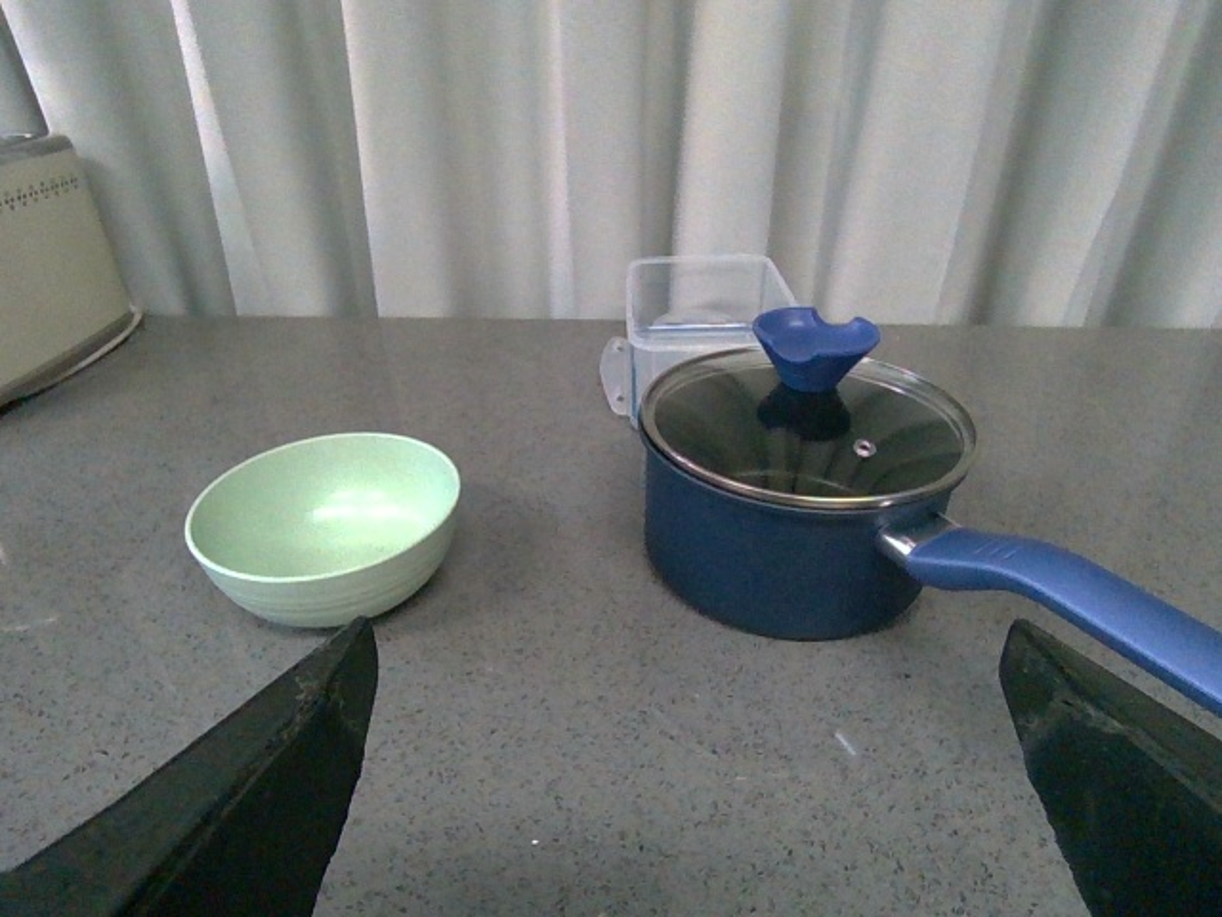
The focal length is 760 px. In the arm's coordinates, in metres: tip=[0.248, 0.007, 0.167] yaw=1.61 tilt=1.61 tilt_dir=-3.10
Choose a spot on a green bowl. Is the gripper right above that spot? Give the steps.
Green bowl: at (325, 526)
Spot straight below the gripper: below the picture
Gap right in the picture ≈ -0.179 m
Gap up in the picture ≈ 0.291 m
Picture right, in the arm's axes = (cos(yaw), sin(yaw)) = (cos(1.61), sin(1.61)) = (-0.039, 0.999)
Picture up, in the arm's axes = (-sin(yaw), cos(yaw)) = (-0.999, -0.039)
Move = gap right · picture right + gap up · picture up = -0.179 · (-0.039, 0.999) + 0.291 · (-0.999, -0.039) = (-0.284, -0.190) m
New position = tip + move = (0.248, 0.007) + (-0.284, -0.190) = (-0.036, -0.183) m
Length of the move = √((-0.284)² + (-0.190)²) = 0.342 m
Lined up (within 0.02 m)? 0.342 ≥ 0.02, so no
